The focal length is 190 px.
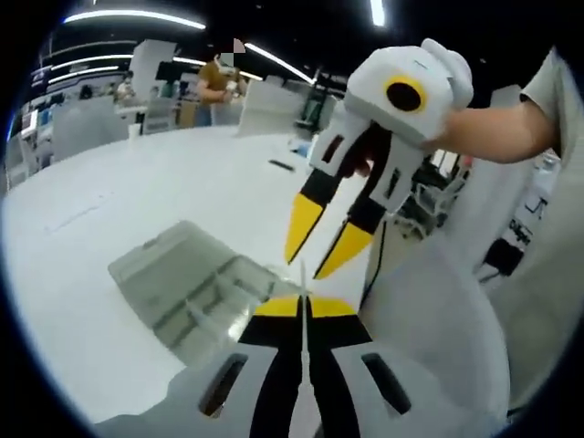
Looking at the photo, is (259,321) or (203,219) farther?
(203,219)

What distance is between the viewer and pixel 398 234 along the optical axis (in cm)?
248.8

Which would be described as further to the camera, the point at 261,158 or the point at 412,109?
the point at 261,158

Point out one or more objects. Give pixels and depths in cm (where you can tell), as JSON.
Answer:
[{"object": "person", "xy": [217, 80]}, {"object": "white table", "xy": [137, 192], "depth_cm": 35.9}, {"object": "thin clear divider", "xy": [304, 278]}, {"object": "clear plastic guide fixture", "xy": [192, 285]}]

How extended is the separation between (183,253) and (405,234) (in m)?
2.907

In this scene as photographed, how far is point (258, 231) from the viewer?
0.386 meters

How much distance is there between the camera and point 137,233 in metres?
0.264

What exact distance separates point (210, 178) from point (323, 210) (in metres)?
0.490

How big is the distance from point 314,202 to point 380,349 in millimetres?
101

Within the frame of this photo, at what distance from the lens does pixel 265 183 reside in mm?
588

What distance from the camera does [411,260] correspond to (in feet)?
0.913

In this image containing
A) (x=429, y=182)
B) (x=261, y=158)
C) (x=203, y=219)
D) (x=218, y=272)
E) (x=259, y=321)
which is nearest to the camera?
(x=259, y=321)

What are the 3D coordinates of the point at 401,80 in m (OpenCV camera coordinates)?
(0.058, -0.076, 0.081)

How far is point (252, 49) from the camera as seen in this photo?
3112mm

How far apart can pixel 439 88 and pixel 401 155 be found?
65mm

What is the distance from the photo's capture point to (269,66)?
3727 mm

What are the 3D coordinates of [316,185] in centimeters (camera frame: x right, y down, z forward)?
(1.1, -1.9, 13.6)

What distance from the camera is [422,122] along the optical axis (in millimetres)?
102
